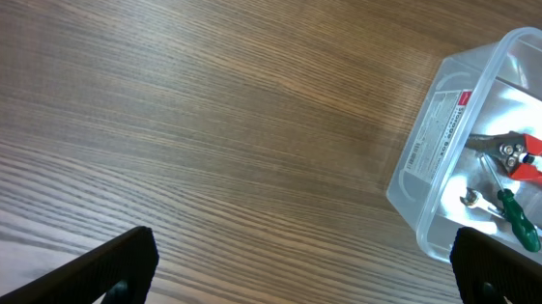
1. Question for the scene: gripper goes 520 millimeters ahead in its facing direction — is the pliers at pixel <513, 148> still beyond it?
no
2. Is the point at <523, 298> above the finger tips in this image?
no
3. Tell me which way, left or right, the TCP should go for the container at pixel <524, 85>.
right
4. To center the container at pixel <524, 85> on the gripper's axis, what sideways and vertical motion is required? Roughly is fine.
right: 234 millimeters and down: 31 millimeters
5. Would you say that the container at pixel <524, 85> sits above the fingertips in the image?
yes
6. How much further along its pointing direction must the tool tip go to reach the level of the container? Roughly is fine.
about 253 millimeters
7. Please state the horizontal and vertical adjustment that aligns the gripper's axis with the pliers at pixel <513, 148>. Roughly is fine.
right: 220 millimeters and down: 90 millimeters
